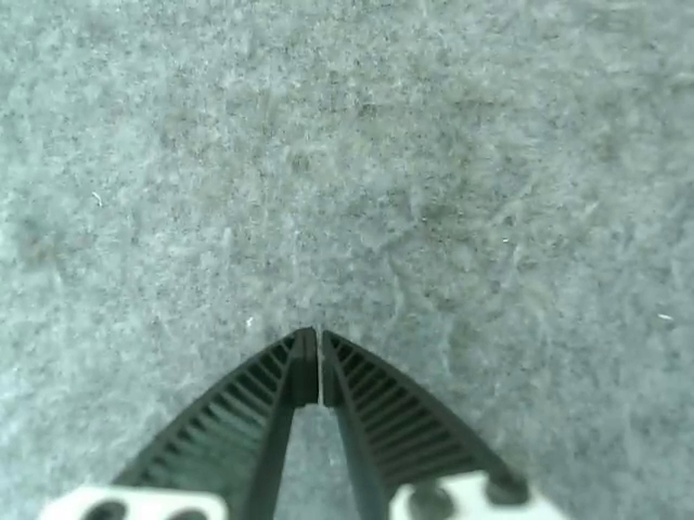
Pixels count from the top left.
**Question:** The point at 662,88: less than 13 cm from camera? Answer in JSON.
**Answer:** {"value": false}

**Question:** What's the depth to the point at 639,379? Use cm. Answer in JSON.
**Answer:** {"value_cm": 15.5}

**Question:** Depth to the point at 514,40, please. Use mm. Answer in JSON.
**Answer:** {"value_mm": 187}

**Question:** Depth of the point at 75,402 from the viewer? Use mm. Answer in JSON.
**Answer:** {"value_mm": 145}

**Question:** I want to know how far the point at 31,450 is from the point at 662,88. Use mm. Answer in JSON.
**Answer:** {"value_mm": 246}

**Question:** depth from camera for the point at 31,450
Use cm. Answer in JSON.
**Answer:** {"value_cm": 14.1}

